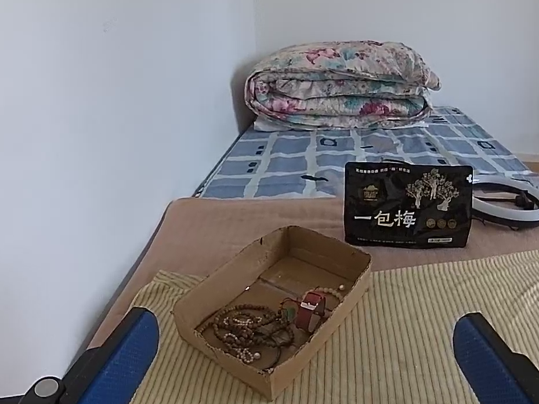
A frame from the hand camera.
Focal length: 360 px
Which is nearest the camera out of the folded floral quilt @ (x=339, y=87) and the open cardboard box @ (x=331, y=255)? The open cardboard box.
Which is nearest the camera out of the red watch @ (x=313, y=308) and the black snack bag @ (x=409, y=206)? The red watch.
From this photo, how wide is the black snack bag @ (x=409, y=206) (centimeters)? 15.3 cm.
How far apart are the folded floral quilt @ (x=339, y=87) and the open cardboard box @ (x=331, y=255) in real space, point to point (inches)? 35.4 in.
